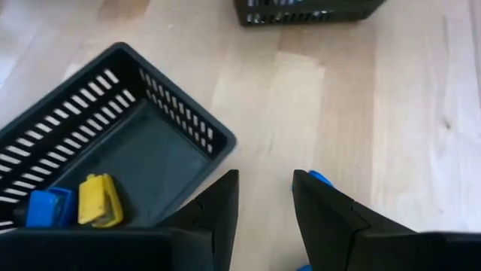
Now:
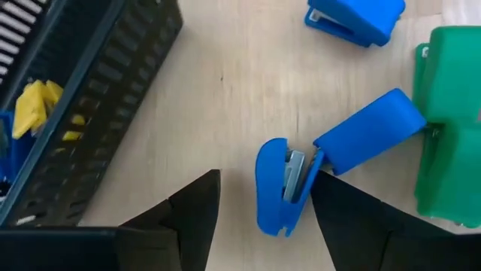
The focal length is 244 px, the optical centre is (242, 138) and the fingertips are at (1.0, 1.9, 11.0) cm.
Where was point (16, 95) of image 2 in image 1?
[67, 179]
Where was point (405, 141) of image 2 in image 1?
out of view
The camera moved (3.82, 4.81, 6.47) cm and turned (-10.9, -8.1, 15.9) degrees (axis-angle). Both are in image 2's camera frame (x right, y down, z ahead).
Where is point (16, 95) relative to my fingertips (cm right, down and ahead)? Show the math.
In image 1: (67, 179)
Lens distortion: small
Corrected for the turn = (67, 179) rotated by (10.9, 8.1, -15.9) degrees = (128, 168)
Disparity in x = 128 - 16 = 112 px
Pixels from centre = 128 - 242 = -114 px
Depth = (focal length · move right - pixels from centre · move ahead) / disparity = (244 · 3.82 - (-114) · 6.47) / 112 = (932.08 - (-737.58)) / 112 = 1669.66 / 112 = 14.9 cm
Right of the camera ≈ -14.0 cm
Down from the camera ≈ -2.7 cm
Offset = (right, down, depth) - fingertips = (-14.0, -2.7, 14.9) - (1.0, 1.9, 11.0) = (-15.0, -4.6, 3.9) cm
Between the fingers? no
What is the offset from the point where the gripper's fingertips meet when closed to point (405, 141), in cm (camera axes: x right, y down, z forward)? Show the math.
In image 1: out of view, so can't triangulate
Depth by eye ≈ 10.8 cm
Right of the camera = (x - centre x) · depth / focal length = (405 - 242) · 10.8 / 244 = 7.2 cm
Down from the camera = (y - centre y) · depth / focal length = (141 - 138) · 10.8 / 244 = 0.1 cm
Offset = (right, down, depth) - fingertips = (7.2, 0.1, 10.8) - (1.0, 1.9, 11.0) = (6.2, -1.8, -0.2) cm
Between the fingers? no
